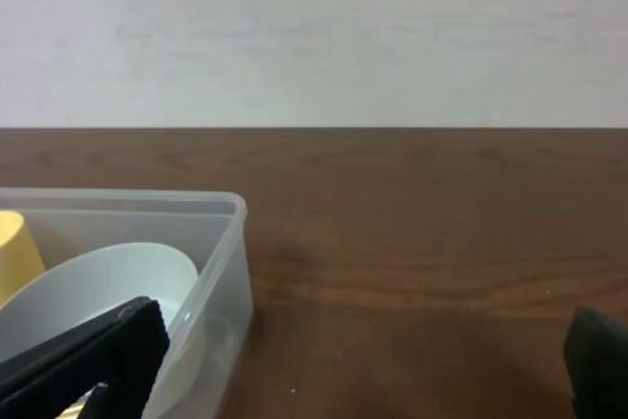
For the fingers to line up with the bowl at [84, 292], the hand should shift 191 mm to the left.
The approach-axis offset between the TCP and the bowl at [84, 292] is 158 mm.
